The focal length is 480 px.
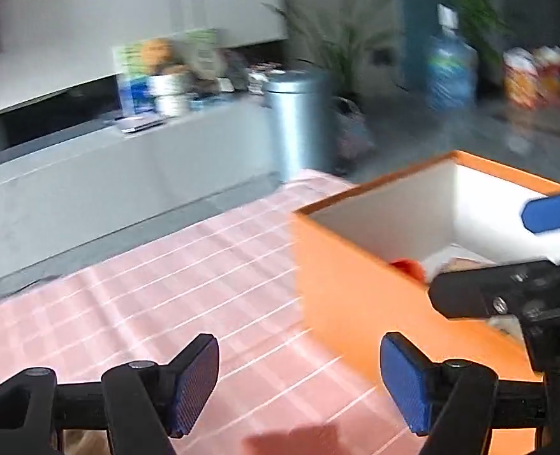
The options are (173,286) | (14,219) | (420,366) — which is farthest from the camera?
(14,219)

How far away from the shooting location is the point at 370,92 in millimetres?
2336

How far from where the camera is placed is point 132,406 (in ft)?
0.256

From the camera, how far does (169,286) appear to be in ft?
1.649

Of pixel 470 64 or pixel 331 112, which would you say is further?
pixel 470 64

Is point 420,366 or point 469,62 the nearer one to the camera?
point 420,366

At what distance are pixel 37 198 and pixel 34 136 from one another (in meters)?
0.306

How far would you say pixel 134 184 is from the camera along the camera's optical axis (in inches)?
60.73

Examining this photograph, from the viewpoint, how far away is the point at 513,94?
96.41 inches

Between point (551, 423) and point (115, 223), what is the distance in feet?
5.252

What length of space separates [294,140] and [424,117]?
97.2 centimetres

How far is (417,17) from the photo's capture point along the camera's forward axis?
2.318 meters

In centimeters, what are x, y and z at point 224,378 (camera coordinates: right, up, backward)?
(-4.6, -12.3, -37.2)

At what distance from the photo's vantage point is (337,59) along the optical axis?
6.620ft

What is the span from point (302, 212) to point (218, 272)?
0.178 m

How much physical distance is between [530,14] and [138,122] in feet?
7.893

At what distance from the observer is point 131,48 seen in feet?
5.212

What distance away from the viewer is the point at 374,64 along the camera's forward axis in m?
2.288

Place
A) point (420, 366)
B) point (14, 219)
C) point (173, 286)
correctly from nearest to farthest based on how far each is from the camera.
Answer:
point (420, 366) < point (173, 286) < point (14, 219)

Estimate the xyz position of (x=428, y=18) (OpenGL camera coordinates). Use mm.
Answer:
(813, 1159, -2367)

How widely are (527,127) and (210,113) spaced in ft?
5.072

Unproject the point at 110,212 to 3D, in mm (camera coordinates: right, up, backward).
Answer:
(-568, 49, -1520)

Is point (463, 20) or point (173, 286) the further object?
point (463, 20)
